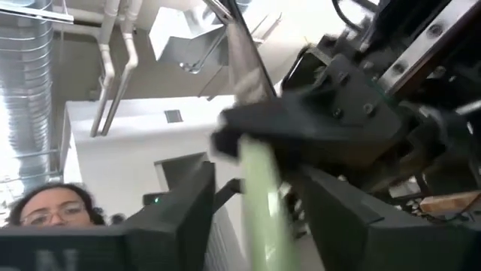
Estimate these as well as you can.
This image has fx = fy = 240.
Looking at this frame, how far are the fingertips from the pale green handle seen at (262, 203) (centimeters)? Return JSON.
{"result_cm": 1.9}
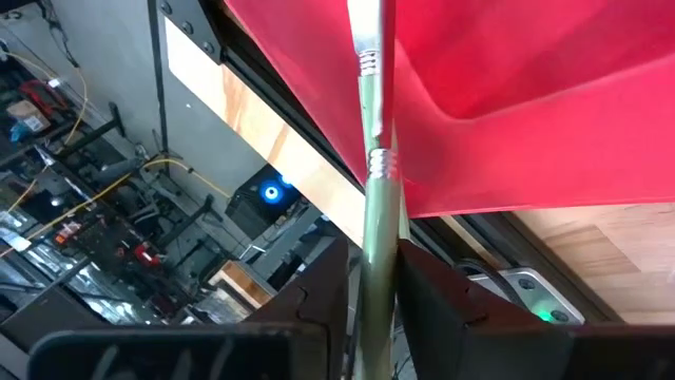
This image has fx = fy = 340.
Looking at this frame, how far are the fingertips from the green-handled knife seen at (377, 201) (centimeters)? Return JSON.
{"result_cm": 2.4}
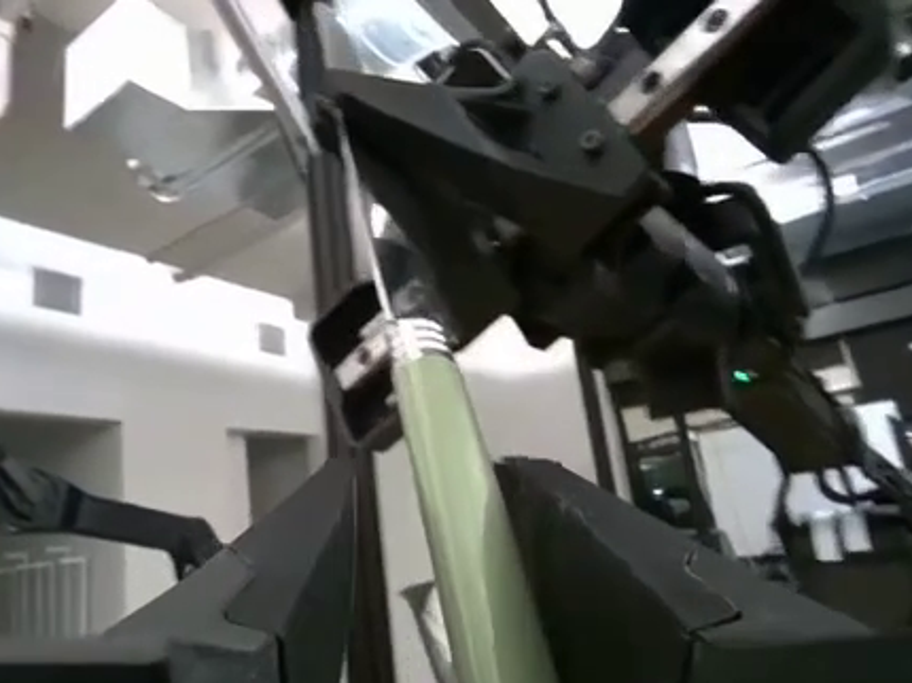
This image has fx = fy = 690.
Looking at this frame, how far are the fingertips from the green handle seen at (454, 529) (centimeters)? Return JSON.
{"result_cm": 0.9}
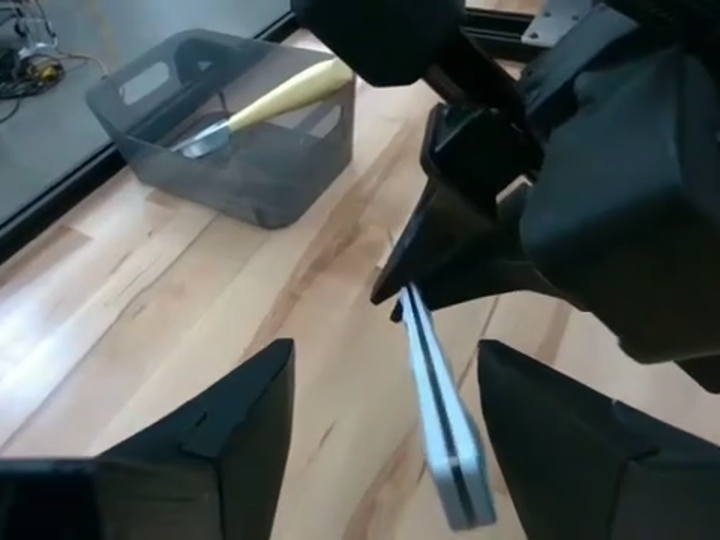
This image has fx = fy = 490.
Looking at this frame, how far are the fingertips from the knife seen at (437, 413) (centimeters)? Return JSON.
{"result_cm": 1.8}
